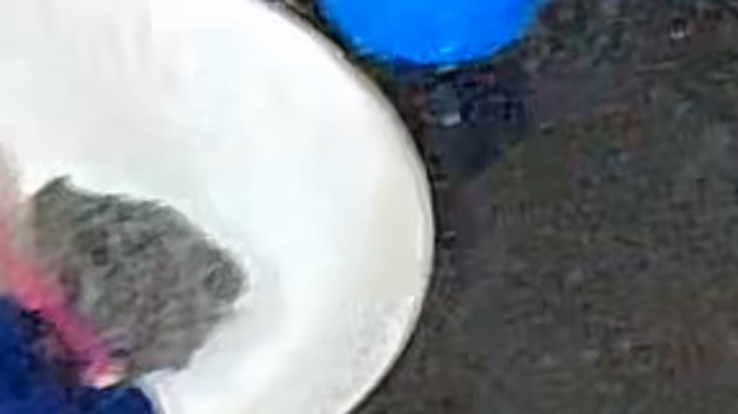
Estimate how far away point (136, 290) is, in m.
0.733
